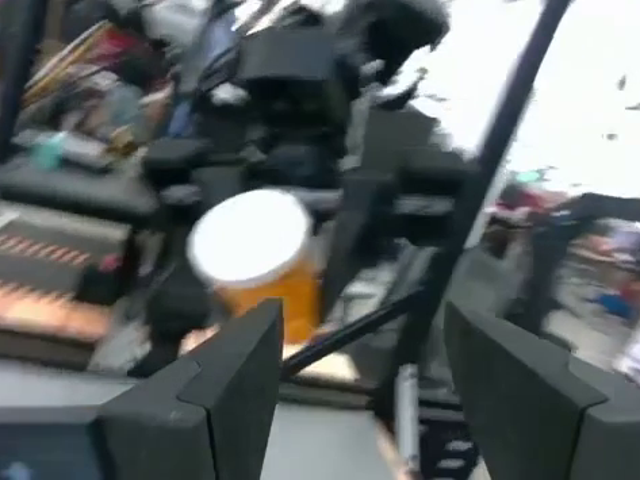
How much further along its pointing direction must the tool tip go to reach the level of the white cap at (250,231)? about 6.6 centimetres
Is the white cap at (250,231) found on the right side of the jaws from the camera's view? nope
